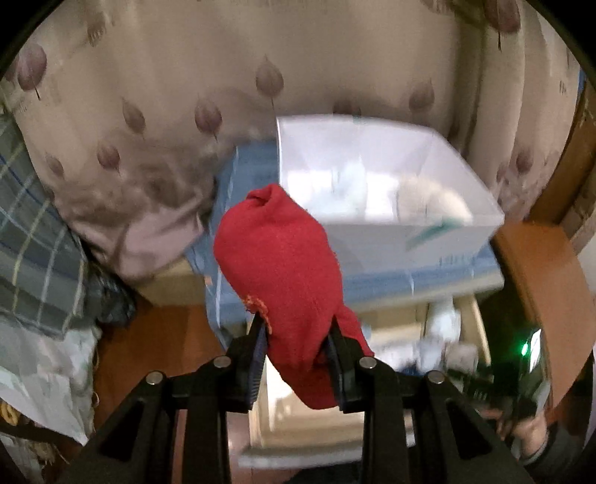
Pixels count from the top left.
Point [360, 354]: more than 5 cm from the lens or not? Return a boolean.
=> true
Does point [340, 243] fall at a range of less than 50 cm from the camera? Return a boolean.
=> true
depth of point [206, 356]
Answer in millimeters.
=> Approximately 643 mm.
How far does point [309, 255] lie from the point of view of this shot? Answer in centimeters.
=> It's 10.5 cm away.
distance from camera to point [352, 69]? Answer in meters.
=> That's 0.284 m.
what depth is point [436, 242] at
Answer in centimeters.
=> That's 23.8 cm.
